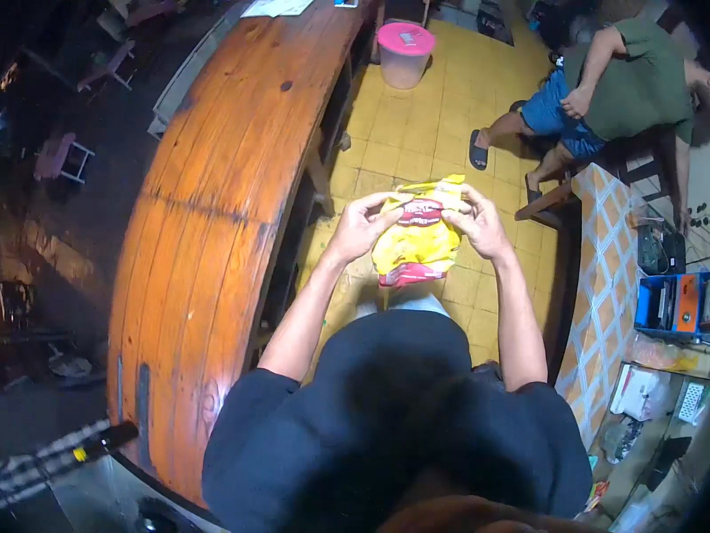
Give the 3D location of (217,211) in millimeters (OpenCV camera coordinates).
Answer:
(-372, -152, 670)

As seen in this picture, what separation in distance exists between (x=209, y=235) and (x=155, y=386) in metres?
0.487

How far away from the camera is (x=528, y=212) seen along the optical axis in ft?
4.396

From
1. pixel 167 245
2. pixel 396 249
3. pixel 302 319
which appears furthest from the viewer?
pixel 167 245

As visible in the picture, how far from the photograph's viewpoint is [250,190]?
26.58 inches

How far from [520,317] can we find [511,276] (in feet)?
0.213

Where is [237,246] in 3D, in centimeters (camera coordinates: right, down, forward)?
(-30.2, -5.3, 66.3)

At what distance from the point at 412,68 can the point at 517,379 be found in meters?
1.886

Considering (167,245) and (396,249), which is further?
(167,245)

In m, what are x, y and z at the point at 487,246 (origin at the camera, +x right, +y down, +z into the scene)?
(0.196, -0.029, 0.371)

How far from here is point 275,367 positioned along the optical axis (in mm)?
381

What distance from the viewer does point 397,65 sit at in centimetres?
147.5

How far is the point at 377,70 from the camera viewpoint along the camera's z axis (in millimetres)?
1491

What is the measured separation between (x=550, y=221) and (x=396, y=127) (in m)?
1.089

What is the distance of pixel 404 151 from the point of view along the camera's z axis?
1.513 metres

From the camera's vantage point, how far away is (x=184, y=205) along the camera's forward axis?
0.673 m

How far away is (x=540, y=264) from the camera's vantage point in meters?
1.384

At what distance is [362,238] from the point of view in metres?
0.387

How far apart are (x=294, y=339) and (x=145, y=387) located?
0.639 meters

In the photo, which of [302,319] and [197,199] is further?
[197,199]

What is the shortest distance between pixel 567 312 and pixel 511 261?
115.7cm

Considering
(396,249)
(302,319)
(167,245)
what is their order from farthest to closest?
1. (167,245)
2. (396,249)
3. (302,319)
